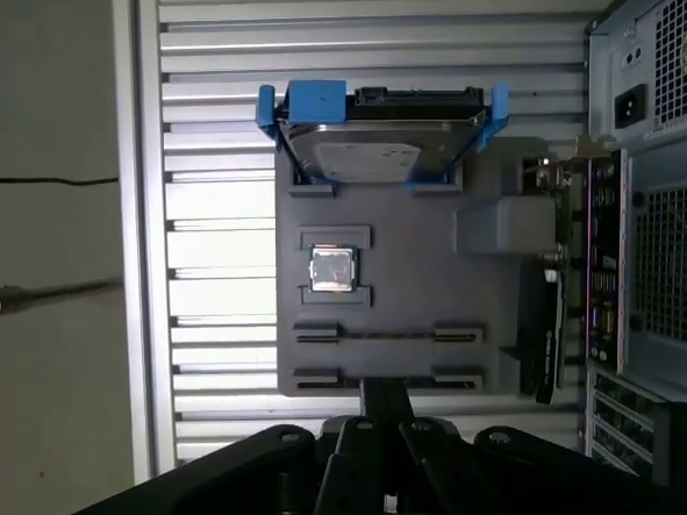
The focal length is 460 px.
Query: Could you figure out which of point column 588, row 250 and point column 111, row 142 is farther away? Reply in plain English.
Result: Point column 111, row 142 sits farther back.
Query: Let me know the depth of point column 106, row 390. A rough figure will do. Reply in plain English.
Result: Maybe 1202 mm.
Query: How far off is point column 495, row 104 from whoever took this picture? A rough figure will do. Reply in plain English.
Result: The camera is 206 mm from point column 495, row 104.
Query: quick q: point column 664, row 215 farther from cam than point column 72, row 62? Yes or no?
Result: no
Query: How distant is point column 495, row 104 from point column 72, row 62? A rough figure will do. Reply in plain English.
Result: Around 1293 mm.
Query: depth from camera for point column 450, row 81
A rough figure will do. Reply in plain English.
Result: Somewhere near 368 mm.
